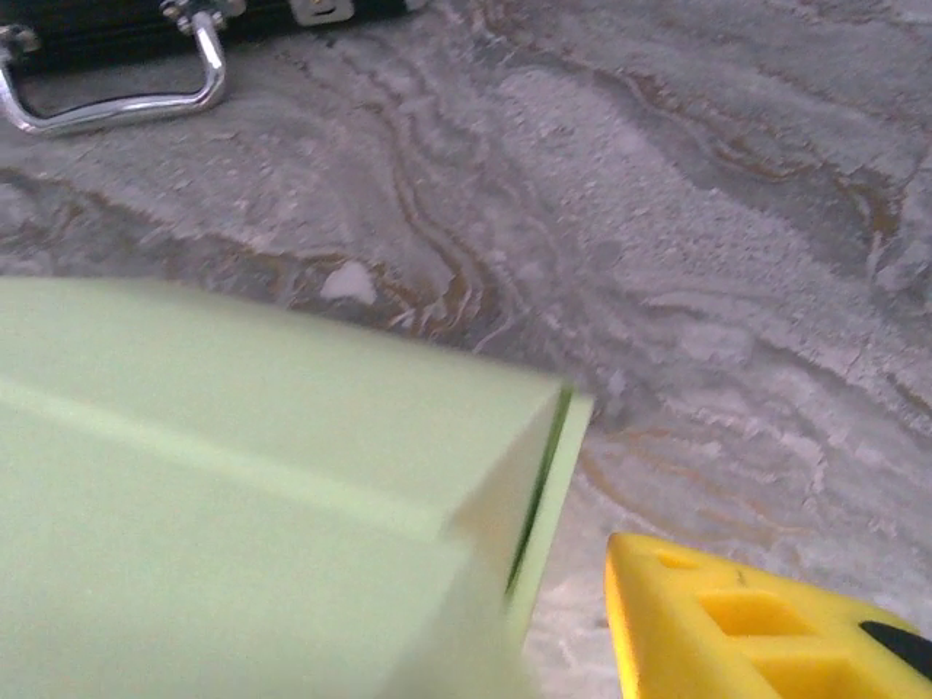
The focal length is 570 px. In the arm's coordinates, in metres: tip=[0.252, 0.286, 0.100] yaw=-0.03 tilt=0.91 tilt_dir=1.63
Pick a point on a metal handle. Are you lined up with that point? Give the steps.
Metal handle: at (140, 108)
Where the gripper would land if lowered vertically: (507, 594)
Gap right in the picture ≈ -0.156 m
Gap up in the picture ≈ 0.203 m
Picture right, in the arm's axes = (cos(yaw), sin(yaw)) = (cos(-0.03), sin(-0.03)) = (1.000, -0.030)
Picture up, in the arm's axes = (-sin(yaw), cos(yaw)) = (0.030, 1.000)
Move = gap right * picture right + gap up * picture up = -0.156 * (1.000, -0.030) + 0.203 * (0.030, 1.000) = (-0.150, 0.208) m
Goal = tip + move = (0.252, 0.286) + (-0.150, 0.208) = (0.102, 0.494) m
Distance to move = sqrt((-0.150)^2 + 0.208^2) = 0.256 m
Lined up (within 0.02 m)? 0.256 >= 0.02, so no
